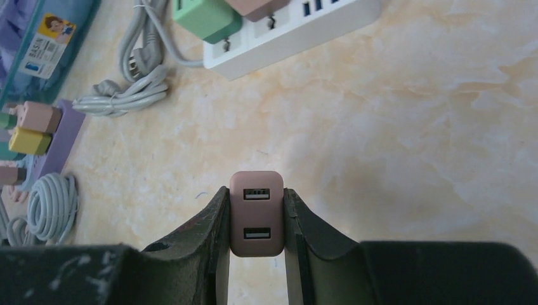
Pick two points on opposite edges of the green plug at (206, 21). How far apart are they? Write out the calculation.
True size ≈ 5.6 cm
Edges: (175, 21), (242, 21)
Apparent size = 242 - 175 = 67 px
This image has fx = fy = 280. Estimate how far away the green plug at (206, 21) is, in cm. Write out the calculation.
Depth = focal length · true size / apparent size = 280 · 5.6 / 67 = 23.4 cm
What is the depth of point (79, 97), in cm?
50.6
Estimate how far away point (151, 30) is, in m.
0.36
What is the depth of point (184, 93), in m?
0.33
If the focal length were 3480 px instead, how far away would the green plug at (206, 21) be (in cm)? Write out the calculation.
Depth = focal length · true size / apparent size = 3480 · 5.6 / 67 = 290.9 cm
